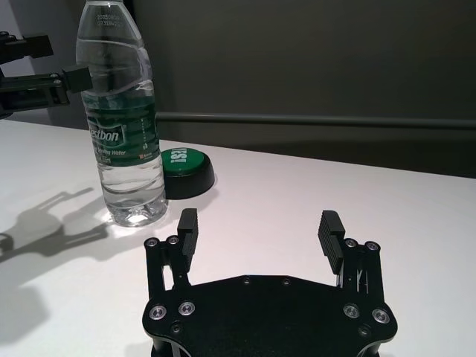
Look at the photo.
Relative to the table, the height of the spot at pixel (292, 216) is 0.000 meters.
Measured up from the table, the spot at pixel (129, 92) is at 0.137 meters.
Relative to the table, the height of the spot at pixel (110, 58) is 0.164 meters.
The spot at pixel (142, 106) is 0.121 meters above the table.
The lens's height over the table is 0.200 meters.
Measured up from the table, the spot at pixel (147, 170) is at 0.059 meters.
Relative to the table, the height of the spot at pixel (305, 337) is 0.109 meters.
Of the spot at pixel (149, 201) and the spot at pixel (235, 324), the spot at pixel (149, 201) is lower.
